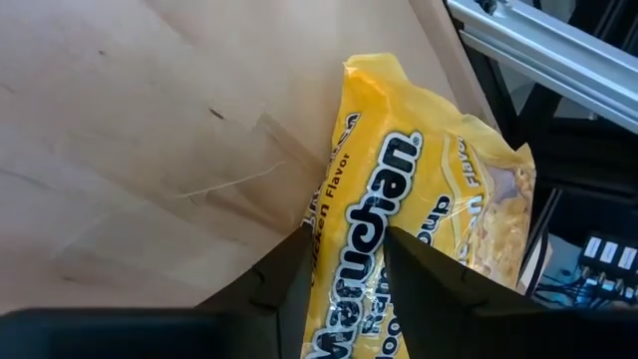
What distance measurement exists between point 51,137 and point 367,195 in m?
0.084

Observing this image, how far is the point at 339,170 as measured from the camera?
103 mm

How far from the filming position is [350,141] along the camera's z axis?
4.12 inches

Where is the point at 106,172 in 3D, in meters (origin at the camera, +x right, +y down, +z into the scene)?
(-0.058, -0.003, 0.086)

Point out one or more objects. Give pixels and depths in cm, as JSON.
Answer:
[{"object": "yellow ramen noodle packet", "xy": [419, 210], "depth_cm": 10.4}]

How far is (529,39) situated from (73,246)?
0.199 metres

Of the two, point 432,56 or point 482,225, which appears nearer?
point 482,225

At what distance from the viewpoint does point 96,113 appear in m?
0.082

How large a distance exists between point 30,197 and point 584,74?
0.213 meters

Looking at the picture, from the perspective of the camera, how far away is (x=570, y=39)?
0.147 meters

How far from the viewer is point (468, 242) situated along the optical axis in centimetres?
11.6

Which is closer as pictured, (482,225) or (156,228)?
(156,228)

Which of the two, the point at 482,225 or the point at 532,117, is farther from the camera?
the point at 532,117

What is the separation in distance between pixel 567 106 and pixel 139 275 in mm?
233

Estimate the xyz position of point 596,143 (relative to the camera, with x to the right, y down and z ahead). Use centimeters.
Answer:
(15.3, -2.2, 17.7)

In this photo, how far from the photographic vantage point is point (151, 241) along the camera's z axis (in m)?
0.097

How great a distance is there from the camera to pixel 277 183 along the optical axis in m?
0.119

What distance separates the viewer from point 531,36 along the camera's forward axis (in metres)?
0.154
